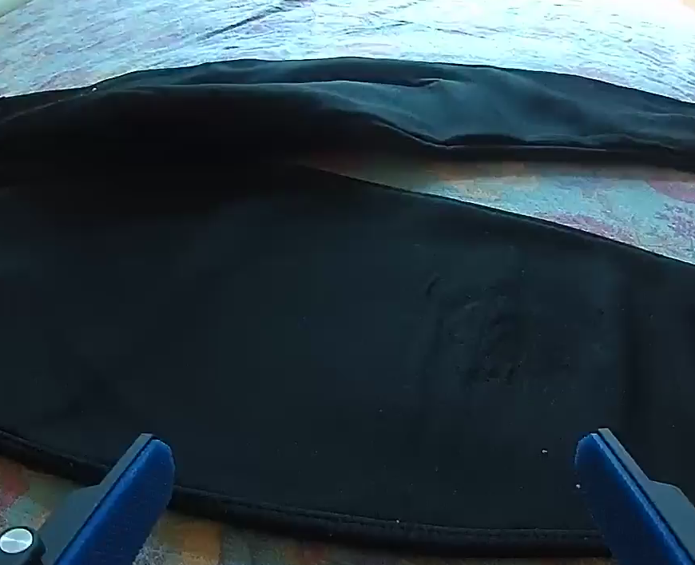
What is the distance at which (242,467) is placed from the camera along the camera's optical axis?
0.499ft

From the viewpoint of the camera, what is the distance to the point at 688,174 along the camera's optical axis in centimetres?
28.2

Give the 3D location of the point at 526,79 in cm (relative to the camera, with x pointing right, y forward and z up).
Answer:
(15.0, 37.3, 17.4)

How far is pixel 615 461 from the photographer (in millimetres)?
86

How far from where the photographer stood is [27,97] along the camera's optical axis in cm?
40.9

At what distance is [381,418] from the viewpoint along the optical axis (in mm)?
165

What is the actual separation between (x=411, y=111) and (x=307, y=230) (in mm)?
134

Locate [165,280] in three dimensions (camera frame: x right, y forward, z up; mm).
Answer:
(-83, 214, 1)

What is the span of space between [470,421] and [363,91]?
25.3 cm

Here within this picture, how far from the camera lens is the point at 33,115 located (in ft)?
0.994

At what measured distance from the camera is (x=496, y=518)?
137 millimetres

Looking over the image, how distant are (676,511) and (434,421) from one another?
10.0 centimetres

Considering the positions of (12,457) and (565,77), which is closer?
(12,457)

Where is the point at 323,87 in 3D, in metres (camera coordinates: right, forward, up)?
(-0.018, 0.336, 0.141)

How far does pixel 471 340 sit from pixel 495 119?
0.189 metres

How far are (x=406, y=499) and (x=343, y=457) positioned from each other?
0.025m

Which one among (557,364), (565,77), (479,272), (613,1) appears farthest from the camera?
(613,1)

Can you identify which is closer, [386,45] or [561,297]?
[561,297]

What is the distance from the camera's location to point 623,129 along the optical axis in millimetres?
302

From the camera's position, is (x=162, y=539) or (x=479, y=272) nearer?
(x=162, y=539)

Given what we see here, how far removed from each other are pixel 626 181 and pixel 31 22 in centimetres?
114.7

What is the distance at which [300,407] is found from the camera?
0.169 metres

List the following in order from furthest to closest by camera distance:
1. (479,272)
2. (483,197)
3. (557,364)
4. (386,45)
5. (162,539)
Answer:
(386,45)
(483,197)
(479,272)
(557,364)
(162,539)
